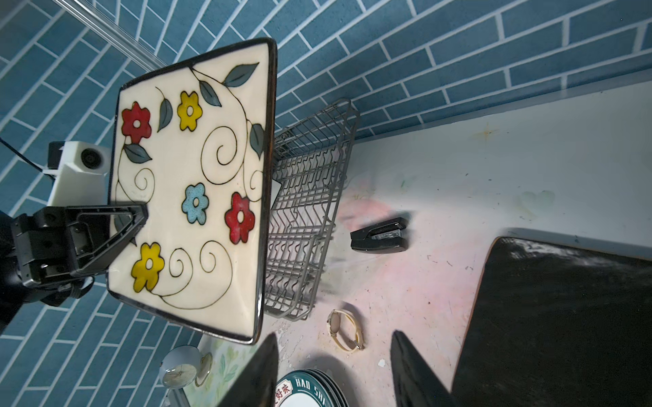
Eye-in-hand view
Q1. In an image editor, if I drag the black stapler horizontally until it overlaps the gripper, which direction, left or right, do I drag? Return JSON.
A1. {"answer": "left"}

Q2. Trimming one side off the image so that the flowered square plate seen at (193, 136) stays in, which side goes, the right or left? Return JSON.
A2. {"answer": "right"}

